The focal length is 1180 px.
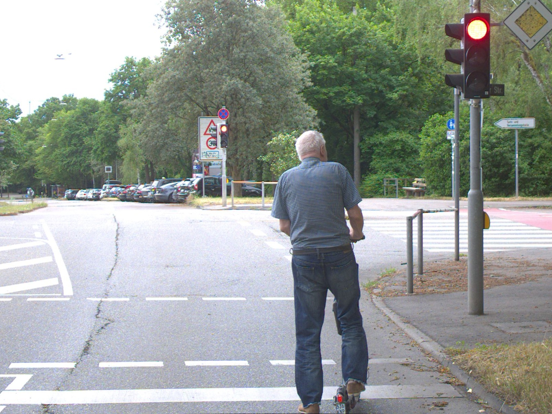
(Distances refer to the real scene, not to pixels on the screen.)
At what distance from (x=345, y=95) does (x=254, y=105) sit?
11694mm

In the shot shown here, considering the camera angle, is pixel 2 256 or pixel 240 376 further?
pixel 2 256

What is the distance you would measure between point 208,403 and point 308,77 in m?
44.1

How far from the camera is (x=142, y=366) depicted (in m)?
9.63

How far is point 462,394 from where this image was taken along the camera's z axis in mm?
8514

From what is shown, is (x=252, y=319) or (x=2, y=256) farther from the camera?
(x=2, y=256)

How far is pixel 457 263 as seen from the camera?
1939cm

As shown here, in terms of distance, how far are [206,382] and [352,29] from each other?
5316cm

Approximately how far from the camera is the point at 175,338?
11.2 m

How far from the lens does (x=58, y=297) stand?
47.4 feet

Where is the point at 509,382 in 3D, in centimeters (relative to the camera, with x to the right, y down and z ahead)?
(159, 118, 805)

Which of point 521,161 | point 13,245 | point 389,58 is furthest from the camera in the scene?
point 389,58

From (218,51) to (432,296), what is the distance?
1551 inches

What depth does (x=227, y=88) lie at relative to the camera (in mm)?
51152

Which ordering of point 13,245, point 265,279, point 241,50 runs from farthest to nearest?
point 241,50 → point 13,245 → point 265,279

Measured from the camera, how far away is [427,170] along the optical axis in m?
59.9

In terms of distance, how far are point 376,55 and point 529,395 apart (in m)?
54.2

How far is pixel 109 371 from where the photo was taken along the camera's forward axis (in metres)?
9.36

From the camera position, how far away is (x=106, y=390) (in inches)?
335

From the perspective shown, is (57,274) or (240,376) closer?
(240,376)

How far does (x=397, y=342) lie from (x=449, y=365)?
1.50 meters

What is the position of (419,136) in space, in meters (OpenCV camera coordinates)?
(7.29, -3.55, 60.01)

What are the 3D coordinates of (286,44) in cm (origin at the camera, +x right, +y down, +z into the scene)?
(47, -721, 5266)
